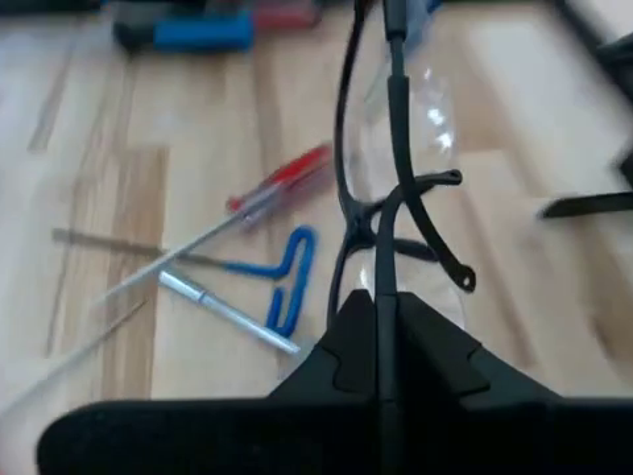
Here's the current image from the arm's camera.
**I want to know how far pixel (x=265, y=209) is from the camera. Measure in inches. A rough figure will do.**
From the viewpoint of this photo, pixel (x=265, y=209) is 12 in away.

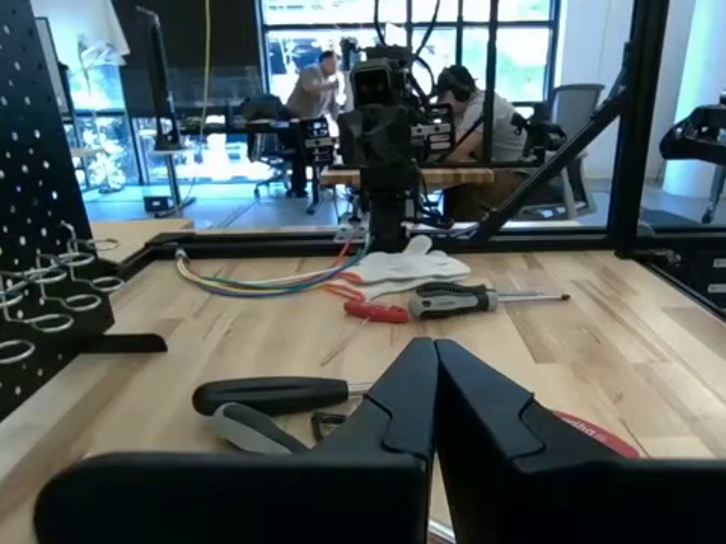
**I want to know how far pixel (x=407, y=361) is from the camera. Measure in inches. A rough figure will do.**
From the viewpoint of this photo, pixel (x=407, y=361) is 4 in away.

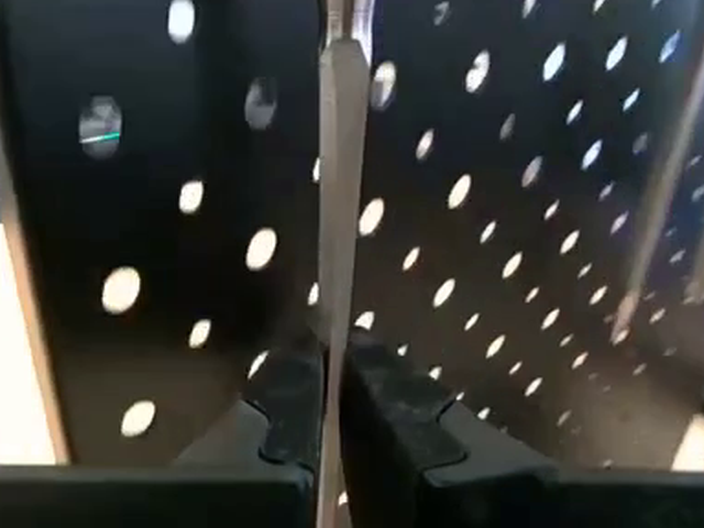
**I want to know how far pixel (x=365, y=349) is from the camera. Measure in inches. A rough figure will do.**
From the viewpoint of this photo, pixel (x=365, y=349) is 4 in away.

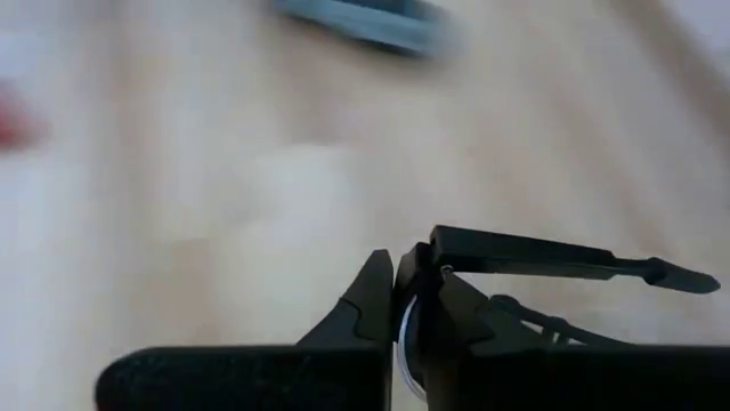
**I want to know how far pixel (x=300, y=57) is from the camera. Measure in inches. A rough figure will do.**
From the viewpoint of this photo, pixel (x=300, y=57) is 8 in away.

